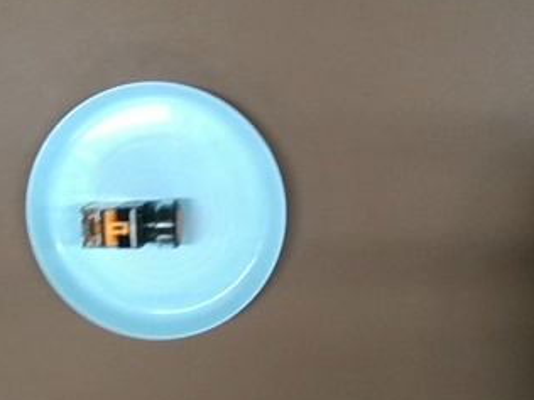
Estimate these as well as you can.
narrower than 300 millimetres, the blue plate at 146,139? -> yes
